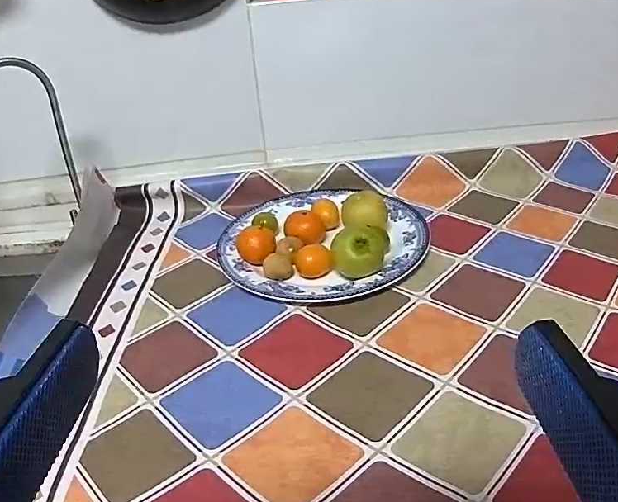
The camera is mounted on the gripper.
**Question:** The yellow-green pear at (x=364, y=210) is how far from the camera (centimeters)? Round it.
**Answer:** The yellow-green pear at (x=364, y=210) sits about 51 cm away.

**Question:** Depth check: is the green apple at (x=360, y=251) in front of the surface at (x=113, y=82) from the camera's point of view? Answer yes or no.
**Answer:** Yes.

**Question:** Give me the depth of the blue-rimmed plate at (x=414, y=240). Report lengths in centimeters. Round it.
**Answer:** The depth is 51 cm.

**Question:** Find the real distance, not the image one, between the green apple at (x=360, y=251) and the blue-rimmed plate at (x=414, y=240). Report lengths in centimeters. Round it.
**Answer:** 8 cm or so.

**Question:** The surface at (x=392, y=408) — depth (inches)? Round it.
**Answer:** Looks like 13 in.

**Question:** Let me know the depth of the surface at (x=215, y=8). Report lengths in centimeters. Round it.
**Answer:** 54 cm or so.

